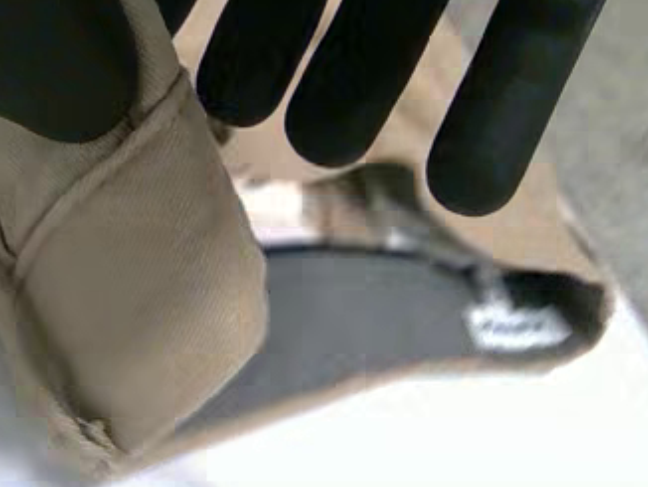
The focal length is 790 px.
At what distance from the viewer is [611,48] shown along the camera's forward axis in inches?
23.30

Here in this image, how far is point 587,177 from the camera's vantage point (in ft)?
2.008

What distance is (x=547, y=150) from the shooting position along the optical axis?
0.622 m

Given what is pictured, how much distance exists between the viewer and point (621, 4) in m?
0.584

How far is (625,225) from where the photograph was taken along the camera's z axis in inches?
23.86

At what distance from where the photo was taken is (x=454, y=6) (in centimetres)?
63.4
